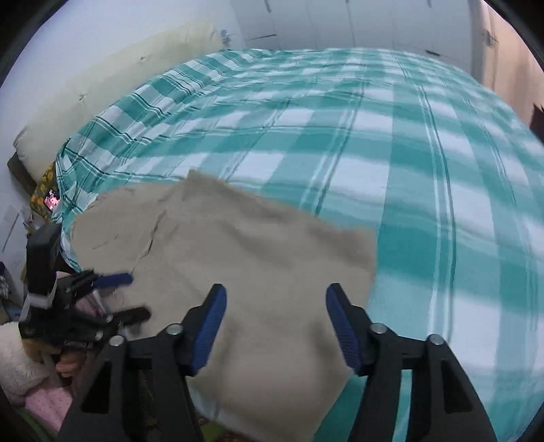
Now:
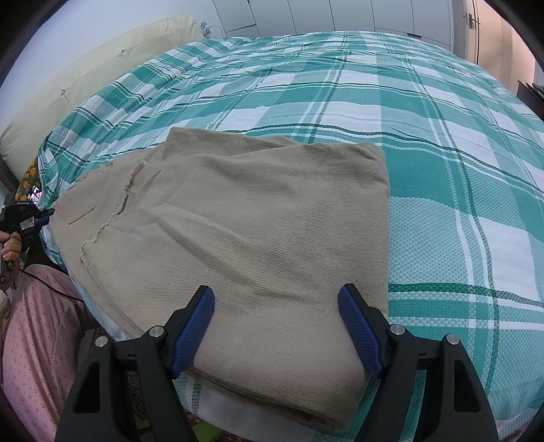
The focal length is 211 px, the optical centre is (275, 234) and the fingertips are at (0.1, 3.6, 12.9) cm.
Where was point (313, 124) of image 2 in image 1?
[322, 190]
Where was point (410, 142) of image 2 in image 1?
[409, 217]
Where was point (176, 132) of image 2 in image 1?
[195, 179]
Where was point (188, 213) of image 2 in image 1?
[209, 274]
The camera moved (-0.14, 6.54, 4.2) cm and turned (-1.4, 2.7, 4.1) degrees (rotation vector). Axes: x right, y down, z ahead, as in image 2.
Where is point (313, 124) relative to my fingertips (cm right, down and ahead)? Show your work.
Same point in image 1: (322, 190)
Lens distortion: too large to triangulate
Estimated depth ≈ 24.0 cm
Right of the camera ≈ 4.9 cm
Down from the camera ≈ -13.9 cm
Offset = (right, down, depth) - fingertips = (4.9, -13.9, 24.0) - (0.1, 3.6, 12.9) = (4.8, -17.5, 11.1) cm
Between the fingers? no
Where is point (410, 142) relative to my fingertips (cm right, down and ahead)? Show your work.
Same point in image 1: (409, 217)
Lens distortion: too large to triangulate
Estimated depth ≈ 18.9 cm
Right of the camera ≈ 15.5 cm
Down from the camera ≈ -10.5 cm
Offset = (right, down, depth) - fingertips = (15.5, -10.5, 18.9) - (0.1, 3.6, 12.9) = (15.4, -14.1, 6.0) cm
Between the fingers? no
